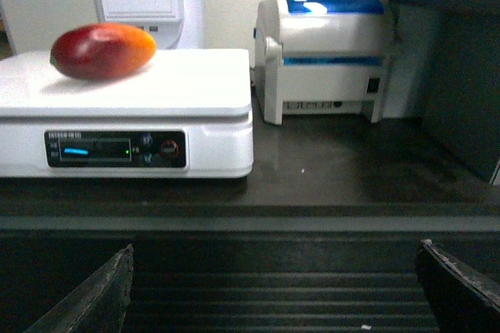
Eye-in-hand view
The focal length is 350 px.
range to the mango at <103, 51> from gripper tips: 331 mm
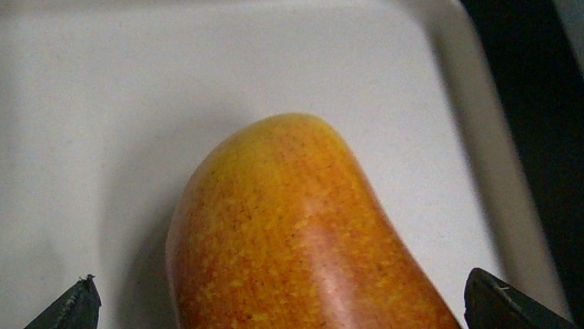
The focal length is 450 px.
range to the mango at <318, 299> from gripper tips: 23 mm
